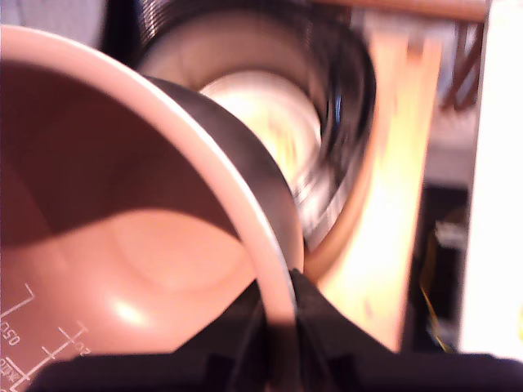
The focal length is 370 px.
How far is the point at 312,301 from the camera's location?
104 millimetres

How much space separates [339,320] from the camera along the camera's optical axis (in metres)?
0.09

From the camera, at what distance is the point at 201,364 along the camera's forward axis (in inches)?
2.30

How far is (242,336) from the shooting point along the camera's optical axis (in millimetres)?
86

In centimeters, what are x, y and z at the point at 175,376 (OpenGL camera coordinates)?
(-1.3, -2.7, -5.6)

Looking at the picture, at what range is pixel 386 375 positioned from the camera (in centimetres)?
5.3

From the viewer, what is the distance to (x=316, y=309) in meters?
0.10

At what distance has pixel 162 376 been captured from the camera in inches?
2.18

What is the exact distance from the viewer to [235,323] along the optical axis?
0.09 meters

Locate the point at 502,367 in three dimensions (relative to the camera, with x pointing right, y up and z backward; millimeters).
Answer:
(34, -25, -53)

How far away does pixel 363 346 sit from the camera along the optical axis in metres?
0.08
